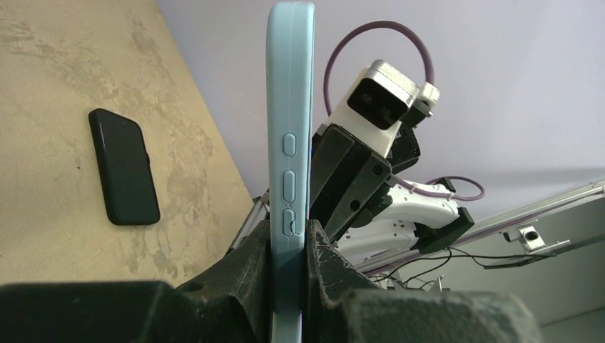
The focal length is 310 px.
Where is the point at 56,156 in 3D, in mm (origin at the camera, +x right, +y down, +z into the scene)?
(-255, -18, 307)

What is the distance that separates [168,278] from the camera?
39.5 centimetres

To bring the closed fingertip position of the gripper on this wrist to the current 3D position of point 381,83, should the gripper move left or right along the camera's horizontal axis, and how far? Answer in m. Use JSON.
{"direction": "right", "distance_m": 0.062}

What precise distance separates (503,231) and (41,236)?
92.8cm

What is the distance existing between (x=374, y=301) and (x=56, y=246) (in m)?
0.340

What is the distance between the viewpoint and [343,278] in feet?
0.258

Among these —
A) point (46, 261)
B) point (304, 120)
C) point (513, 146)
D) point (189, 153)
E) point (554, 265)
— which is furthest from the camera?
point (554, 265)

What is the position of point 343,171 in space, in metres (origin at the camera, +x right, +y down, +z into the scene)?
(0.030, -0.003, 0.249)

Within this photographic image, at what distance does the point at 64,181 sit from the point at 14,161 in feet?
0.147

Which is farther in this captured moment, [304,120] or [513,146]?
[513,146]

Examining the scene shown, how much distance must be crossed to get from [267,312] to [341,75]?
0.697 metres

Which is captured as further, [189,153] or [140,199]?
[189,153]

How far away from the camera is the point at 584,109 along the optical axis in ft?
2.358

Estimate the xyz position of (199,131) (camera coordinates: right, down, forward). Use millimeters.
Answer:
(-228, -90, 647)

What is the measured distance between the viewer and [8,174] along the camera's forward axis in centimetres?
26.0

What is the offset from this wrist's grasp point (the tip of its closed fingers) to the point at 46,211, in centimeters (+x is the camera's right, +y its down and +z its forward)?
(-23.1, 0.9, 12.9)

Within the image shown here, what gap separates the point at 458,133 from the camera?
29.66 inches

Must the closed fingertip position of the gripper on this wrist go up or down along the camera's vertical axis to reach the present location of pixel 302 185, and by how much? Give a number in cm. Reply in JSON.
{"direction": "up", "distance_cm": 2.2}

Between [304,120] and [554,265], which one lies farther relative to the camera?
[554,265]

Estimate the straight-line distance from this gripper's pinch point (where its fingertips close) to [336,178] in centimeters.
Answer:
10.9

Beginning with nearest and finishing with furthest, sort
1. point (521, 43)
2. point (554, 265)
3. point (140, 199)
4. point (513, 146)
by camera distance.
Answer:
point (140, 199) → point (521, 43) → point (513, 146) → point (554, 265)

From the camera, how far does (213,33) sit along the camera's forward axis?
0.720m

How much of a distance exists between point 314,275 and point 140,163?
1.318 ft

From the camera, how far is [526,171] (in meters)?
0.769

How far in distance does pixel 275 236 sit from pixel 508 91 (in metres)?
0.812

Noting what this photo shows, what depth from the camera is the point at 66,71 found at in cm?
36.2

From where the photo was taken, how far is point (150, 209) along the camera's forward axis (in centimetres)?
39.6
